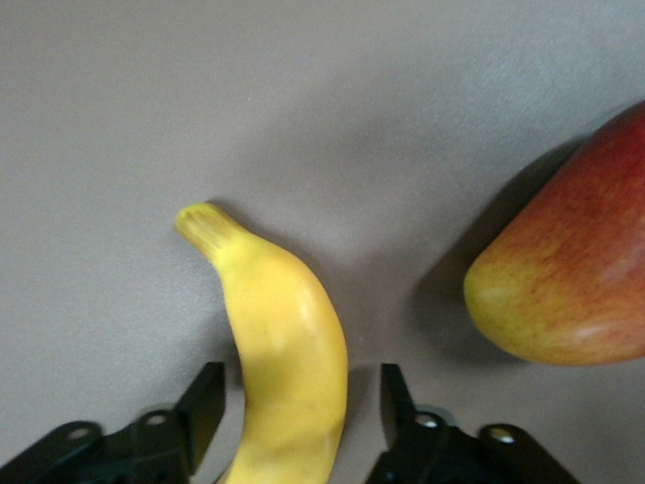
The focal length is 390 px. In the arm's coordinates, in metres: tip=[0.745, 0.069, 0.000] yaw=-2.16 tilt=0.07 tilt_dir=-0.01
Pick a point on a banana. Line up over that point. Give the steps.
Banana: pixel (284, 352)
Where the gripper would land: (301, 394)
Error right in the image: about -0.002 m
Error up in the image: about 0.026 m
Image right, in the arm's axes = (cos(yaw), sin(yaw)) = (cos(-2.16), sin(-2.16)) = (-0.556, -0.831)
Image up, in the arm's axes = (-sin(yaw), cos(yaw)) = (0.831, -0.556)
Move = error right * image right + error up * image up = -0.002 * (-0.556, -0.831) + 0.026 * (0.831, -0.556) = (0.023, -0.013) m
Target = tip + move = (0.745, 0.069) + (0.023, -0.013) = (0.768, 0.056) m
Length of the move = sqrt(0.023^2 + (-0.013)^2) = 0.026 m
Lined up before moving (within 0.02 m)? 0.026 >= 0.02, so no
